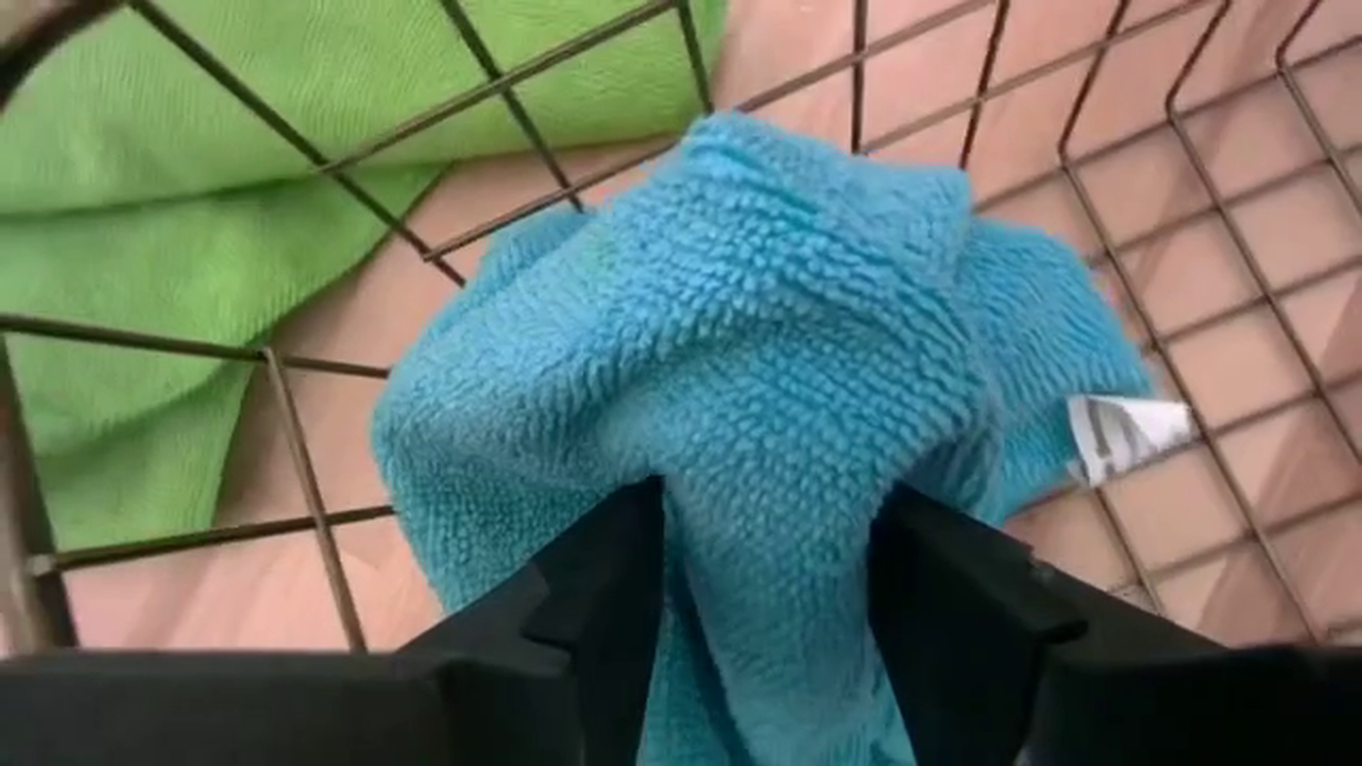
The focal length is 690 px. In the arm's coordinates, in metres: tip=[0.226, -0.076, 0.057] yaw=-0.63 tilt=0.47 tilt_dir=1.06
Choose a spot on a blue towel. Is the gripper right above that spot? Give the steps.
Blue towel: at (769, 490)
Spot straight below the gripper: (750, 510)
Error right in the picture ≈ 0.002 m
Error up in the picture ≈ 0.004 m
Picture right, in the arm's axes = (cos(yaw), sin(yaw)) = (cos(-0.63), sin(-0.63)) = (0.808, -0.589)
Picture up, in the arm's axes = (-sin(yaw), cos(yaw)) = (0.589, 0.808)
Move = error right × picture right + error up × picture up = 0.002 × (0.808, -0.589) + 0.004 × (0.589, 0.808) = (0.004, 0.002) m
Target = tip + move = (0.226, -0.076) + (0.004, 0.002) = (0.230, -0.074) m
Distance to move = √(0.004² + 0.002²) = 0.004 m
Lined up (within 0.02 m)? 0.004 < 0.02, so yes
